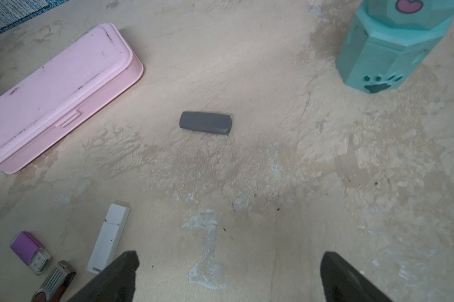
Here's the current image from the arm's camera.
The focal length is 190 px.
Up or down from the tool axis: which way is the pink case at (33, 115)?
Up.
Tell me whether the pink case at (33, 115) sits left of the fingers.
Yes.
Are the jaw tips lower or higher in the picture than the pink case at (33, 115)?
Lower.
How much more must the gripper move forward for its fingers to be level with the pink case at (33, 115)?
14.9 centimeters.
